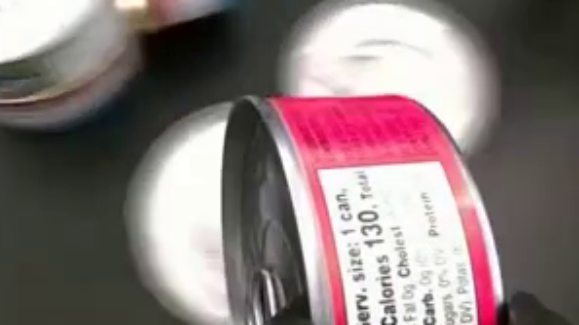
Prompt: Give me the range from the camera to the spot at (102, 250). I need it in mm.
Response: 283 millimeters.

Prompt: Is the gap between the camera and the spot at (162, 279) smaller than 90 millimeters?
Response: No.

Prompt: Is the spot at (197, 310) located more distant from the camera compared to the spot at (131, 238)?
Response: No.

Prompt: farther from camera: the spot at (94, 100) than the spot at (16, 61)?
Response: Yes.

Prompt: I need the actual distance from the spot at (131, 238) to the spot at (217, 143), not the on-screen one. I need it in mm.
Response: 79 millimeters.

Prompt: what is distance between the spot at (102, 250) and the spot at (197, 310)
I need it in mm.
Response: 86 millimeters.

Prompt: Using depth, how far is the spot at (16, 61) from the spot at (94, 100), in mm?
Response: 58 millimeters.

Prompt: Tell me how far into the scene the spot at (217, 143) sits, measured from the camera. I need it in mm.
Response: 234 millimeters.

